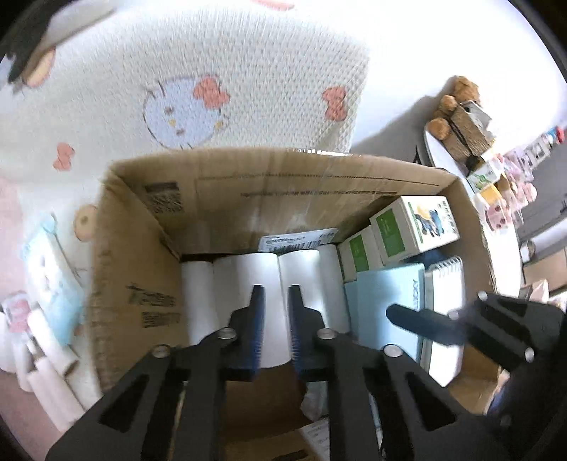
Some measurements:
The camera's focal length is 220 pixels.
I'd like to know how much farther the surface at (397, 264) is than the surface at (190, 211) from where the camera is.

roughly 0.037 metres

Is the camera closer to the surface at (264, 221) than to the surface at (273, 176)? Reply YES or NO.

NO

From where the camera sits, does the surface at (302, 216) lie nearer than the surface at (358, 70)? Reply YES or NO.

YES

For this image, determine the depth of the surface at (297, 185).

roughly 0.133 metres

